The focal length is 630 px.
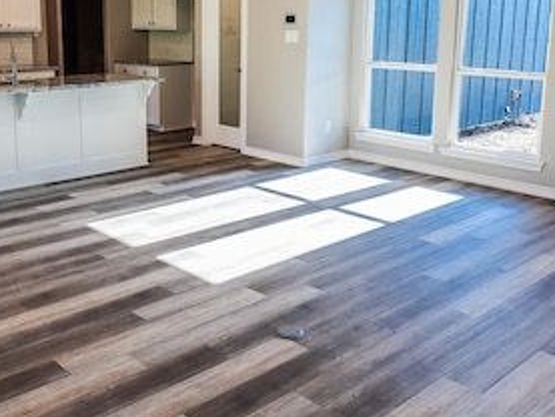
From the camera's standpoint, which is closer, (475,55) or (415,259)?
(415,259)

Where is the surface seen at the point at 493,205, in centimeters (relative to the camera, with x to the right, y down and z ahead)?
(173, -5, 530)

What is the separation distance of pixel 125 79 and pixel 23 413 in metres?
4.03

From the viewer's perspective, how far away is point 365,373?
288 centimetres

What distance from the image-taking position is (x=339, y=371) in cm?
288

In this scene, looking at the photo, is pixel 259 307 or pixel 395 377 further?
pixel 259 307

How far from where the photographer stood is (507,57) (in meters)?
6.72

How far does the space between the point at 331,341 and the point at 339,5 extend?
4.20 meters

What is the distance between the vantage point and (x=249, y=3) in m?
6.56

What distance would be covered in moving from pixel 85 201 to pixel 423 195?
2.85 meters

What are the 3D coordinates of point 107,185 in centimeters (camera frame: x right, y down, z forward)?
(-155, -21, 557)

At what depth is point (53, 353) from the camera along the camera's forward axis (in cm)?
289

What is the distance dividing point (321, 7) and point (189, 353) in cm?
422

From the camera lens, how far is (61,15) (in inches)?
349

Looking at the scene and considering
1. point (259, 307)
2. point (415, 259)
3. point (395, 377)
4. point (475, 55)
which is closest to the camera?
point (395, 377)

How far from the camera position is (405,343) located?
314 centimetres

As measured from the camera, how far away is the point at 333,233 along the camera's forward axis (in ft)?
14.9

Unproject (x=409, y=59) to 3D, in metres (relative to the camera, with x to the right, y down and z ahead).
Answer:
(1.34, -1.54, 6.44)

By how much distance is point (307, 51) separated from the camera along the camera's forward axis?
6.15m

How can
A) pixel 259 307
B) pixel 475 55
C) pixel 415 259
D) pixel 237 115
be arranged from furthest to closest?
pixel 237 115
pixel 475 55
pixel 415 259
pixel 259 307

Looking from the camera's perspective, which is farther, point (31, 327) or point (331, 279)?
point (331, 279)

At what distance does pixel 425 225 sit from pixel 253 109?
2.75m

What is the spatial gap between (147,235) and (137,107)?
216 cm
